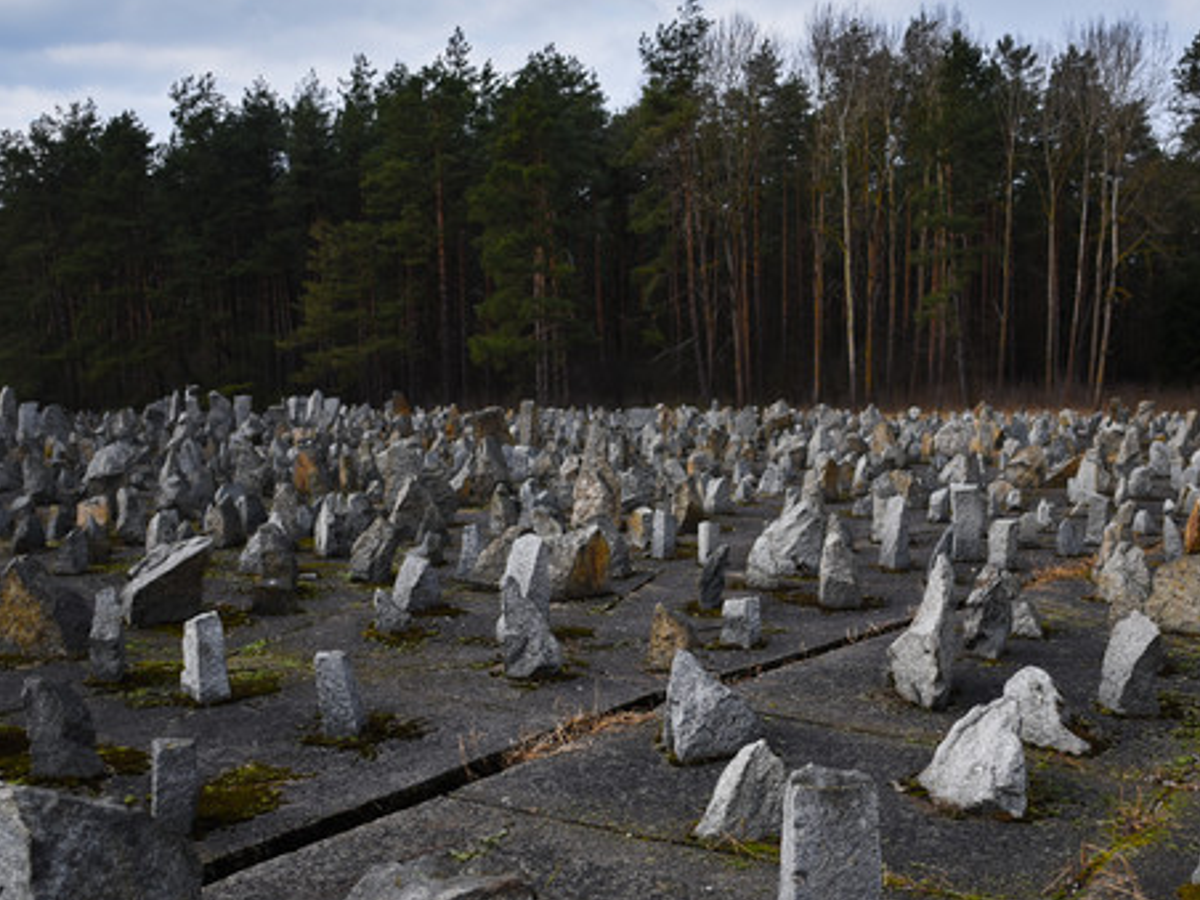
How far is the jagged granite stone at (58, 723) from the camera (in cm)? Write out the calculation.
Edges: (63, 679), (63, 783)
True size ≈ 31.8 cm
Size in pixels = 783 − 679 = 104 px
Focal length ≈ 1170 px
Distance = focal length × true size / size in pixels = 1170 × 31.8 / 104 = 357.8 cm
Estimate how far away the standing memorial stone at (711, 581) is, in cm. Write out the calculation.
Edges: (719, 546), (711, 611)
True size ≈ 35.3 cm
Size in pixels = √((719 − 711)² + (611 − 546)²) = 65 px
Distance = focal length × true size / size in pixels = 1170 × 35.3 / 65 = 635.4 cm
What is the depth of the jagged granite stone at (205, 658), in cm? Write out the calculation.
Edges: (198, 614), (208, 705)
True size ≈ 35.0 cm
Size in pixels = √((208 − 198)² + (705 − 614)²) = 92 px
Distance = focal length × true size / size in pixels = 1170 × 35.0 / 92 = 445.1 cm
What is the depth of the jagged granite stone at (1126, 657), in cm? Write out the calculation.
Edges: (1135, 610), (1127, 717)
True size ≈ 40.2 cm
Size in pixels = √((1135 − 1127)² + (717 − 610)²) = 107 px
Distance = focal length × true size / size in pixels = 1170 × 40.2 / 107 = 439.6 cm
